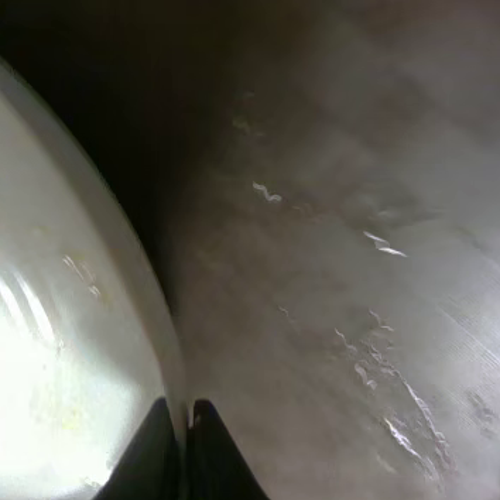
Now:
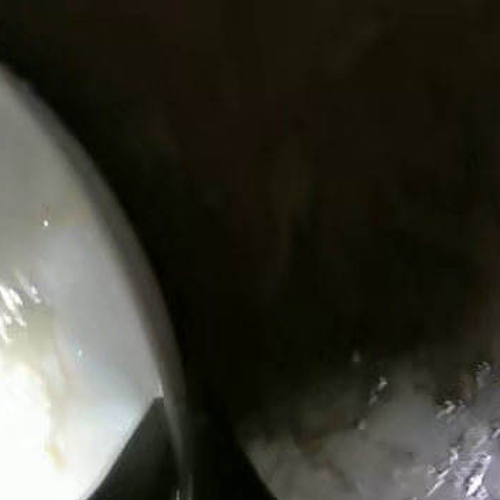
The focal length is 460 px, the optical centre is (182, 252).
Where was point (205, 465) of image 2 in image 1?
on the gripper
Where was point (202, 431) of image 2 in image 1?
on the gripper
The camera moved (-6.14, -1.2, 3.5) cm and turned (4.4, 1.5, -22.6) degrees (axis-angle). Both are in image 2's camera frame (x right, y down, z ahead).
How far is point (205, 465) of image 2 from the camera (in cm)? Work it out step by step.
Match in image 1: it moves with the camera, so can't triangulate
Depth by eye ≈ 6.6 cm
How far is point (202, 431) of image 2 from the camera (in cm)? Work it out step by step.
Match in image 1: it moves with the camera, so can't triangulate
Depth by eye ≈ 7.6 cm
